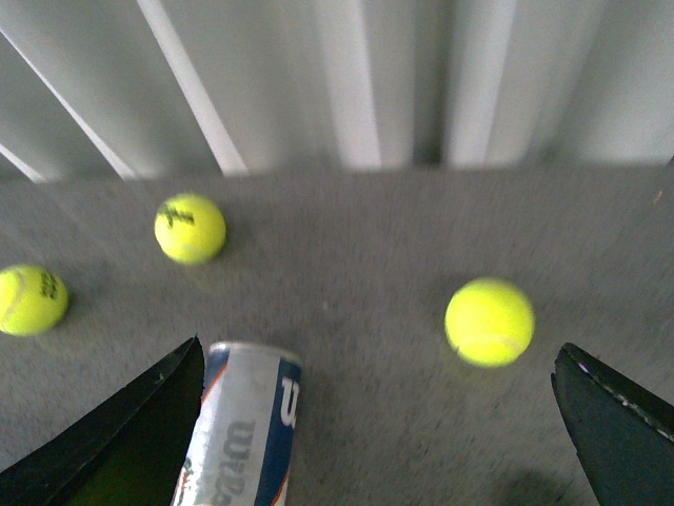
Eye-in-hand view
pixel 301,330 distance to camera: 38.9 centimetres
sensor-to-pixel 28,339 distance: 43.4 centimetres
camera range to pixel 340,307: 39.5 centimetres
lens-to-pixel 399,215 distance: 44.1 centimetres
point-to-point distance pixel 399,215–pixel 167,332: 26.2 centimetres
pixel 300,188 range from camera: 48.4 centimetres
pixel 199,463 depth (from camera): 27.0 centimetres
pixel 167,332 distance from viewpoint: 41.1 centimetres
